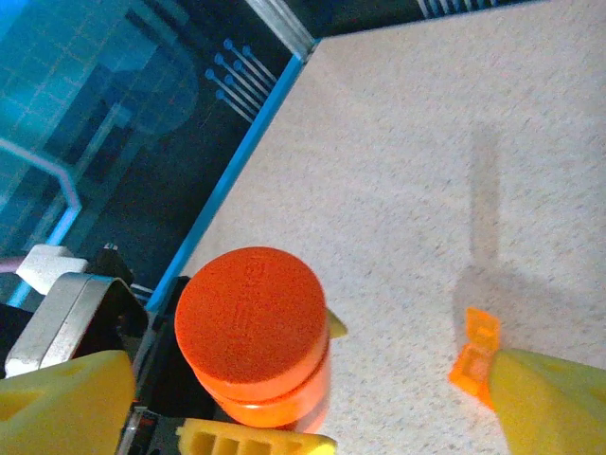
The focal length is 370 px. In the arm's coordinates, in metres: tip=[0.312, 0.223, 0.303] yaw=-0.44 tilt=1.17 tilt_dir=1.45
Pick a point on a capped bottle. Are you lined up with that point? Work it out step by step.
Capped bottle: pixel (254, 332)
Going straight down, the gripper lands at: (536, 447)
Offset right in the picture ~ -0.024 m
Offset up in the picture ~ 0.016 m
Picture right, in the arm's axes = (cos(yaw), sin(yaw)) = (cos(-0.44), sin(-0.44)) = (0.905, -0.426)
Picture up, in the arm's axes = (-sin(yaw), cos(yaw)) = (0.426, 0.905)
Move = offset right * picture right + offset up * picture up = -0.024 * (0.905, -0.426) + 0.016 * (0.426, 0.905) = (-0.015, 0.025) m
New position = tip + move = (0.312, 0.223) + (-0.015, 0.025) = (0.297, 0.248) m
Distance to move = sqrt((-0.015)**2 + 0.025**2) = 0.029 m
Lined up (within 0.02 m)? 0.029 >= 0.02, so no
